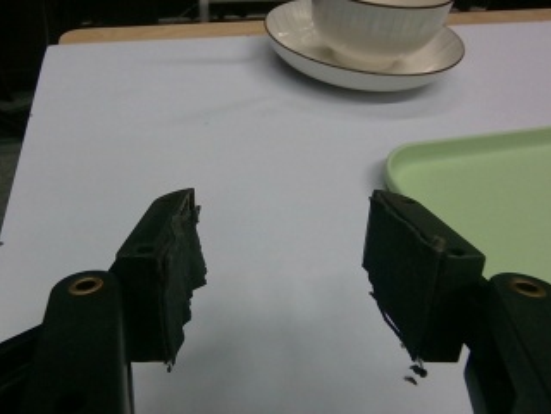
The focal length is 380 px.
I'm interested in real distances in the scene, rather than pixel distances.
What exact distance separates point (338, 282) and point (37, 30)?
144.2 cm

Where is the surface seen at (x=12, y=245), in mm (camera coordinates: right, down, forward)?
(-137, 20, 185)

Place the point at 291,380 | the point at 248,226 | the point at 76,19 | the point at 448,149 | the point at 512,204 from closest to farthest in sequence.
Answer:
the point at 291,380
the point at 248,226
the point at 512,204
the point at 448,149
the point at 76,19

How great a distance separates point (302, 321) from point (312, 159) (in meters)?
0.122

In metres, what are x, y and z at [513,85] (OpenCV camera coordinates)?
(0.226, -0.116, 0.371)

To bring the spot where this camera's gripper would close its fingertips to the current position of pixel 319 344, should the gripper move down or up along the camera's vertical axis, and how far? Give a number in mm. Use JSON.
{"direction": "down", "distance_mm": 53}

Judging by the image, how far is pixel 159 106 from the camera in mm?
290

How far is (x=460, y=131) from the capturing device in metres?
0.304

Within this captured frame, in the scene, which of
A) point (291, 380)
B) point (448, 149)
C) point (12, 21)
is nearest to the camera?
point (291, 380)

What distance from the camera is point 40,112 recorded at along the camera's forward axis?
0.883 ft

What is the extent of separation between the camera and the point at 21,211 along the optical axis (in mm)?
201

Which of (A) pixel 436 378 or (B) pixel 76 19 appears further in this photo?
(B) pixel 76 19

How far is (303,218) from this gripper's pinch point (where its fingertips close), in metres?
0.108

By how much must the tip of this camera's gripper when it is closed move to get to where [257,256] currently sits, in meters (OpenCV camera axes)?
(-0.011, 0.018, 0.084)

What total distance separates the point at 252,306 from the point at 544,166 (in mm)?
234

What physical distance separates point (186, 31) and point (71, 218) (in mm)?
330

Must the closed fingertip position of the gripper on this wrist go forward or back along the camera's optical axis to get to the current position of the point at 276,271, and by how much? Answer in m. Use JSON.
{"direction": "forward", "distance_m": 0.078}

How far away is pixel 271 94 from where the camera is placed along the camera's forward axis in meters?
0.318

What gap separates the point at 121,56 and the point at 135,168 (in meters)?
0.169

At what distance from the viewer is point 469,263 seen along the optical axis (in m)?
0.076

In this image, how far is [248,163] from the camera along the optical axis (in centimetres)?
25.1

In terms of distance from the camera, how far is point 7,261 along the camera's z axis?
178 mm

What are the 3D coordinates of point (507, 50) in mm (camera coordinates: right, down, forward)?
(256, -173, 432)

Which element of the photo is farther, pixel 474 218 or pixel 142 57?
pixel 142 57

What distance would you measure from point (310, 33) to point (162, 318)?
0.374 meters

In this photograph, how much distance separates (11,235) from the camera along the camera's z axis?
0.189 m

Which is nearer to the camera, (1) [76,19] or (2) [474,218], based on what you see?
(2) [474,218]
